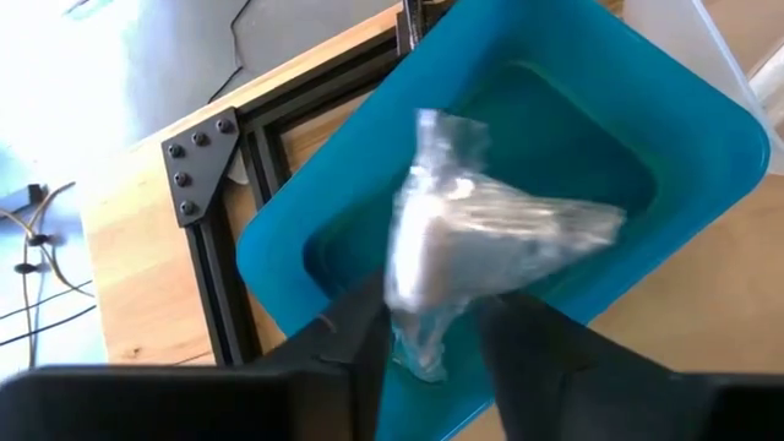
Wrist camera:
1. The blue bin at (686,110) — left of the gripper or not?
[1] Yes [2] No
[2]
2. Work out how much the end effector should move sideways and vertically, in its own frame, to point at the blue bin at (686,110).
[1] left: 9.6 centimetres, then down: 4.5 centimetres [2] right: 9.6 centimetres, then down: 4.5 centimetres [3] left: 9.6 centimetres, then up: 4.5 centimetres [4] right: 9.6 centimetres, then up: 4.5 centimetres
[4]
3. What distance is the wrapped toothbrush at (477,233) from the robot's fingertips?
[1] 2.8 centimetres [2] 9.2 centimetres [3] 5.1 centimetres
[1]
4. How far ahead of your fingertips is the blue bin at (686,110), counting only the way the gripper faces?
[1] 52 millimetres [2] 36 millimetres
[1]
